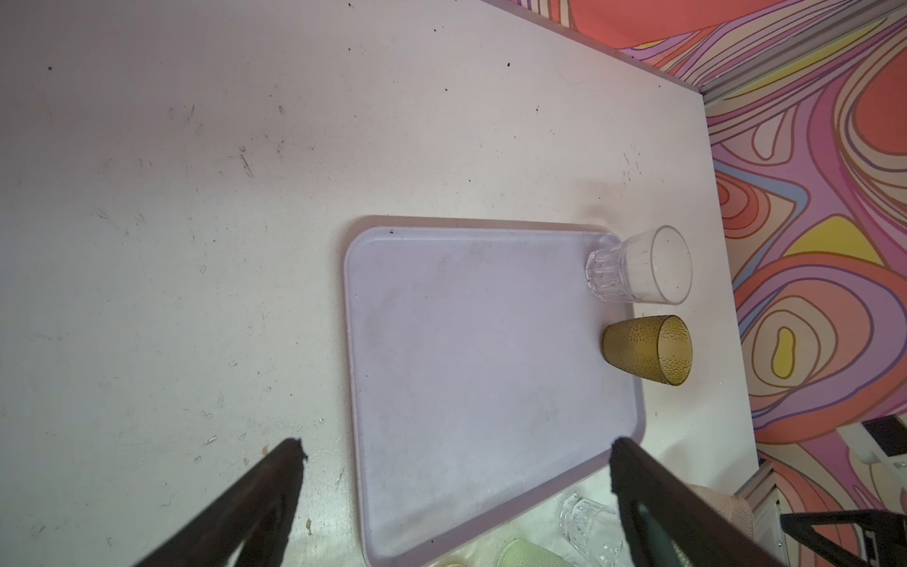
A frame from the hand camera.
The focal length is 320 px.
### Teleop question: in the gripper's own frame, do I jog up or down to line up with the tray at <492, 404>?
down

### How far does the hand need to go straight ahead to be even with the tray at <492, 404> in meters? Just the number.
0.172

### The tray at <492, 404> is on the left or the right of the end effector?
right

